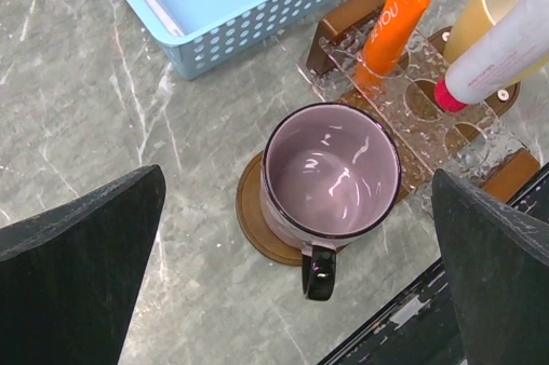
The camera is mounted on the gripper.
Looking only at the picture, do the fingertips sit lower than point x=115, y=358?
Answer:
No.
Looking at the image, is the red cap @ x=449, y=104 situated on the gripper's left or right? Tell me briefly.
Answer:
To bring the tool in line with the red cap @ x=449, y=104, nudge it right.
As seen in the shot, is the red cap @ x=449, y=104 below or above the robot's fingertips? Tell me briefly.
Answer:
The red cap @ x=449, y=104 appears above the robot's fingertips in the shot.
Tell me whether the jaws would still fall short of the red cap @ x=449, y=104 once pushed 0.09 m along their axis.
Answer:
Yes
